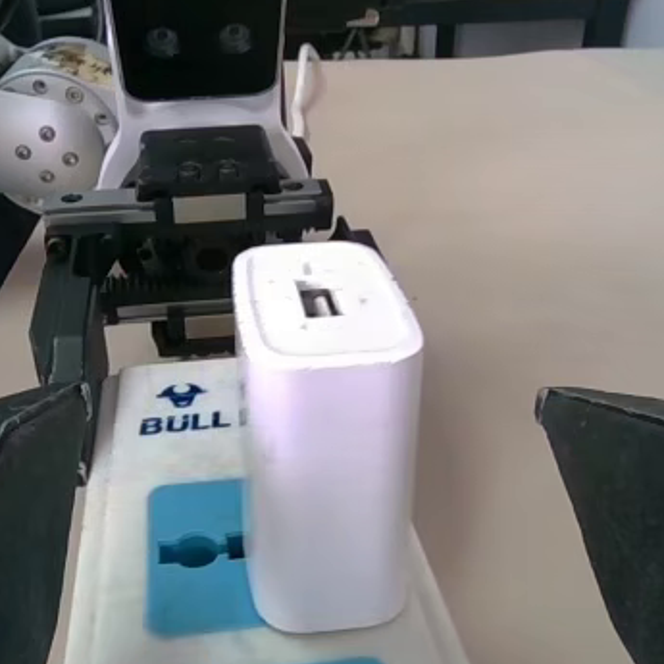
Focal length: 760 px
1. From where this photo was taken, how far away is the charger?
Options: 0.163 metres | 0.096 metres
0.096 metres
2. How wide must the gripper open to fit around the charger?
0.022 metres
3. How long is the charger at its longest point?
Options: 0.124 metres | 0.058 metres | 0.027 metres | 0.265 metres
0.058 metres
